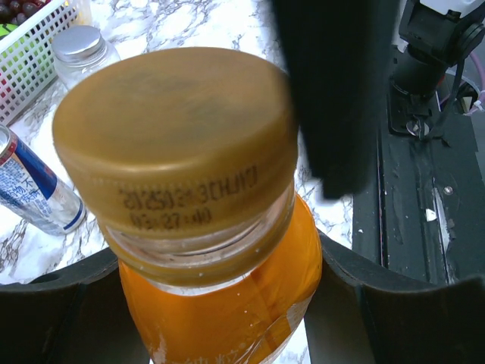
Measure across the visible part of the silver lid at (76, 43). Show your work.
True size ≈ 5.2 cm
Edges: (55, 55), (99, 32)
Size in the image = √((99 - 55)² + (55 - 32)²) = 50 px
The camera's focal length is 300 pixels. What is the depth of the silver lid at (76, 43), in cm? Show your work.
Distance from the camera = focal length · true size / size in the image = 300 · 5.2 / 50 = 31.2 cm
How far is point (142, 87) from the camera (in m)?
0.050
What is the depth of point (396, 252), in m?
0.329
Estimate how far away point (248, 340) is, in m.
0.068
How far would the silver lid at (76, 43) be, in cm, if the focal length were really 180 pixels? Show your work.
Distance from the camera = focal length · true size / size in the image = 180 · 5.2 / 50 = 18.7 cm
